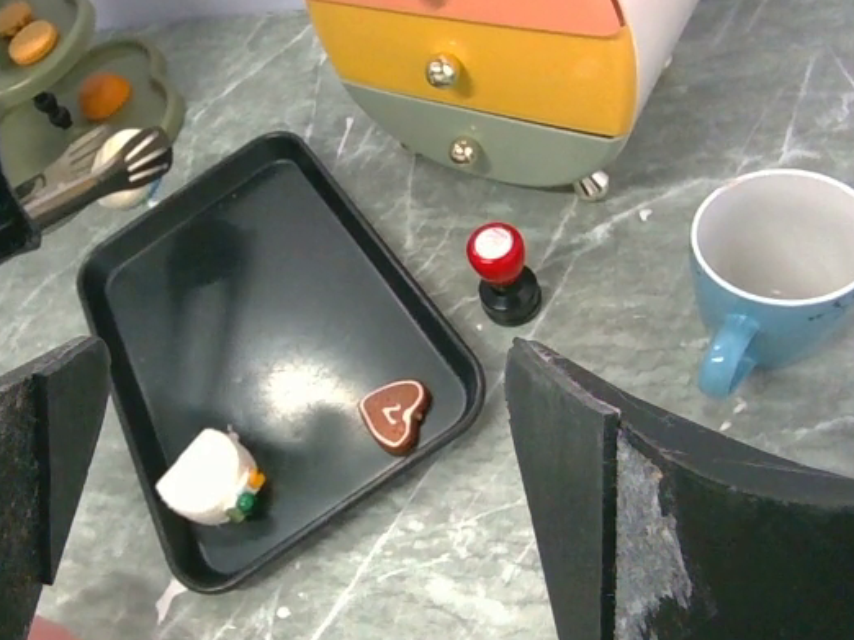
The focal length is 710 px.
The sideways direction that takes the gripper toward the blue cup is right.
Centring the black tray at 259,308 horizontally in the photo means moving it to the right.
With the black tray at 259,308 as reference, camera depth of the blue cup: closer.
